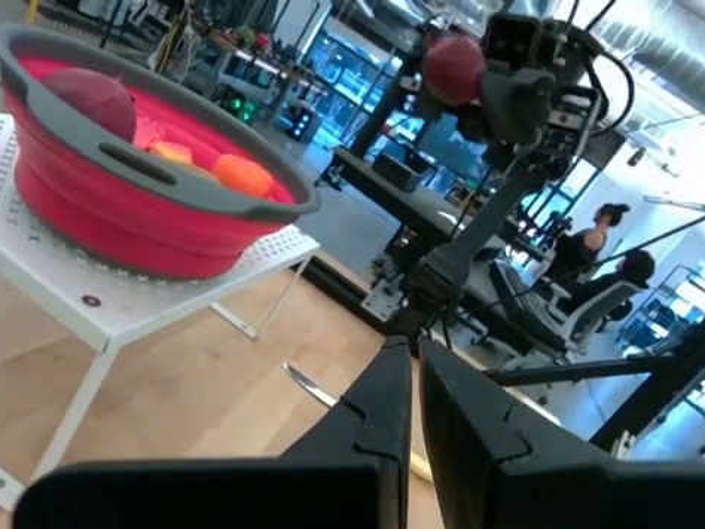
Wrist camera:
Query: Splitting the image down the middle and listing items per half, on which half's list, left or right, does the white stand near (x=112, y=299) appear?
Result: left
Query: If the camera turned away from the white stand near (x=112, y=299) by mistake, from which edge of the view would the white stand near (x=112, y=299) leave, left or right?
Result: left
